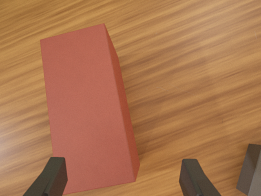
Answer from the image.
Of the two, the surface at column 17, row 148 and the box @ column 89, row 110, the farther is the surface at column 17, row 148.
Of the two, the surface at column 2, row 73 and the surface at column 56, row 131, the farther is the surface at column 2, row 73.
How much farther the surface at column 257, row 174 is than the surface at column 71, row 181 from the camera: 3.5 cm.
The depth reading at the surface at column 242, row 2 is 23.6 cm.
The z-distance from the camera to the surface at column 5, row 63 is 25.4 cm.
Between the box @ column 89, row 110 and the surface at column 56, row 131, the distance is 3.2 cm.
